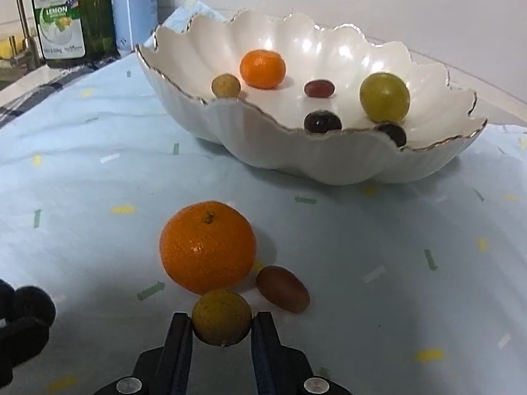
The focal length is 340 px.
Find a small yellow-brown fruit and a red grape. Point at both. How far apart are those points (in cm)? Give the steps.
Small yellow-brown fruit: at (221, 317), depth ≈ 11.6 cm
Red grape: at (283, 288), depth ≈ 15.1 cm
Offset across the image ≈ 2.9 cm
Depth offset = 15.1 - 11.6 = 3.5 cm
Distance = √(offset across the image² + depth offset²) = √(2.9² + 3.5²) = 4.5 cm
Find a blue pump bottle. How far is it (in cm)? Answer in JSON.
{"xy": [134, 2], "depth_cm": 33.3}
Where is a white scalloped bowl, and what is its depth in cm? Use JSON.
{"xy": [325, 163], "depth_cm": 16.8}
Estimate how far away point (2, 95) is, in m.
0.344
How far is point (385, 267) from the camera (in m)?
0.173
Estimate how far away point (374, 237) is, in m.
0.187
